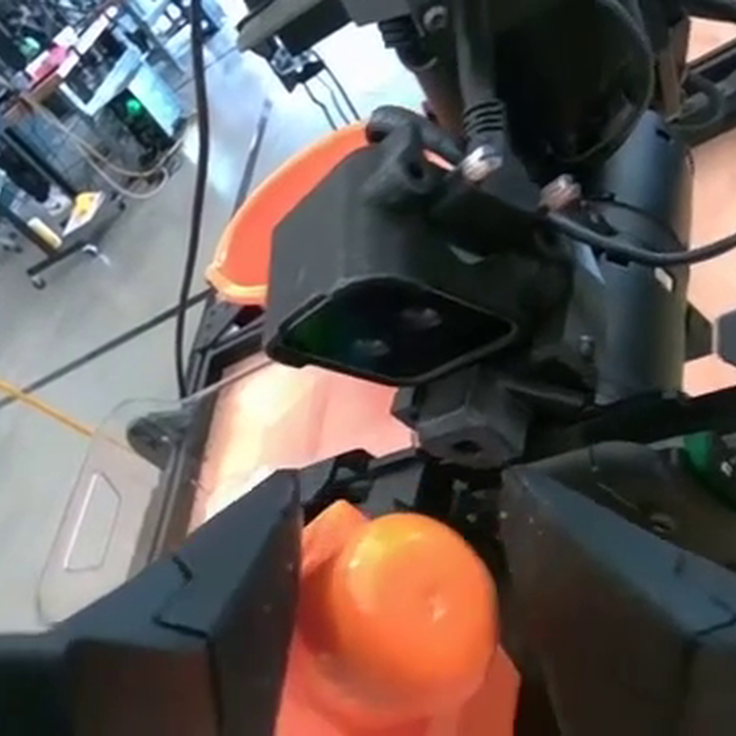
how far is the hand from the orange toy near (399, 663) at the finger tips 2.8 centimetres
